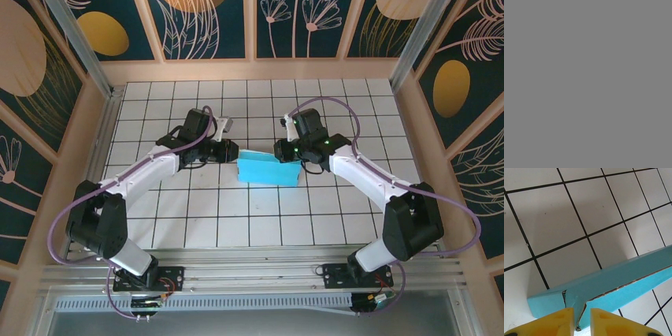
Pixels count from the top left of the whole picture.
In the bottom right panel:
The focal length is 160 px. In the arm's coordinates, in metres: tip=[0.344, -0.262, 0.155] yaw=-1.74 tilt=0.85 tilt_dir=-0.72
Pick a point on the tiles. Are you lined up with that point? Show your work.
Tiles: at (552, 218)
Spot straight below the gripper: (552, 309)
Gap right in the image ≈ 0.030 m
Gap up in the image ≈ 0.128 m
Image right, in the arm's axes = (cos(yaw), sin(yaw)) = (cos(-1.74), sin(-1.74)) = (-0.168, -0.986)
Image up, in the arm's axes = (-sin(yaw), cos(yaw)) = (0.986, -0.168)
Move = gap right * image right + gap up * image up = 0.030 * (-0.168, -0.986) + 0.128 * (0.986, -0.168) = (0.121, -0.051) m
New position = tip + move = (0.344, -0.262) + (0.121, -0.051) = (0.465, -0.313) m
Distance to move = sqrt(0.121^2 + (-0.051)^2) = 0.131 m
Lined up (within 0.02 m)? 0.131 >= 0.02, so no
